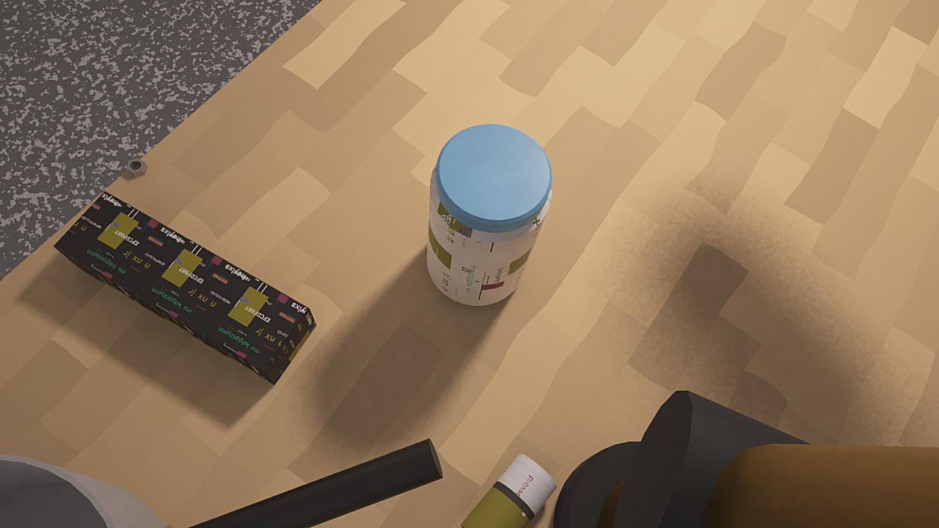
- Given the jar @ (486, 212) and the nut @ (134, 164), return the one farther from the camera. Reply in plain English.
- It would be the nut.
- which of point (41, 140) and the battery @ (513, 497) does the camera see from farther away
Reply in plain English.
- Point (41, 140), by depth.
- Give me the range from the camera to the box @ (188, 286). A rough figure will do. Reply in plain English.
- It's roughly 46 centimetres from the lens.
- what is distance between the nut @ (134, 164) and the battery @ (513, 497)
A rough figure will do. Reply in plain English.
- About 39 centimetres.
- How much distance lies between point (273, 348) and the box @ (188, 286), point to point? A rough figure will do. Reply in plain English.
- Straight line: 8 centimetres.
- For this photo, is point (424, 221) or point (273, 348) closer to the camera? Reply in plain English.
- point (273, 348)
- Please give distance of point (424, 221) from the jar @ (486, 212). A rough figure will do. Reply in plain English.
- About 16 centimetres apart.
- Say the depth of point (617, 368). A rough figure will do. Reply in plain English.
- 51 centimetres or so.
